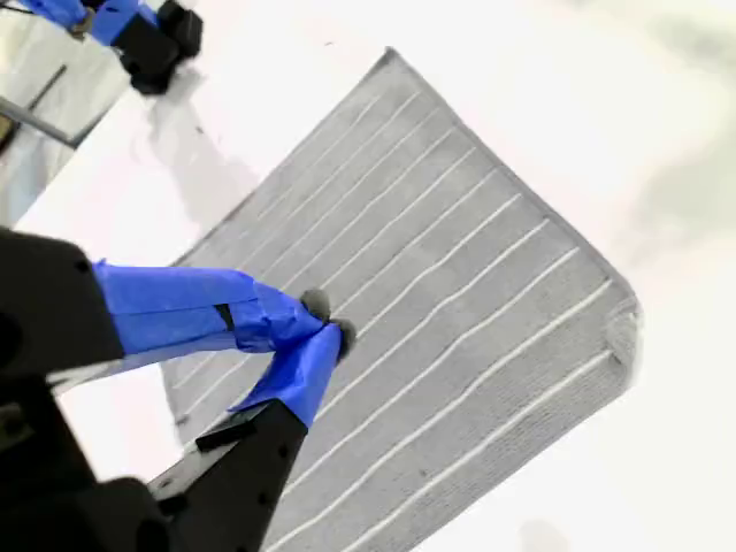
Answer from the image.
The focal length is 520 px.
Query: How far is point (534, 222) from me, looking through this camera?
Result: Roughly 28.9 centimetres from the viewpoint.
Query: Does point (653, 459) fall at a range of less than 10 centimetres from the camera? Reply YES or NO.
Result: NO.
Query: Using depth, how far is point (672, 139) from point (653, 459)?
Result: Looks like 15.3 centimetres.
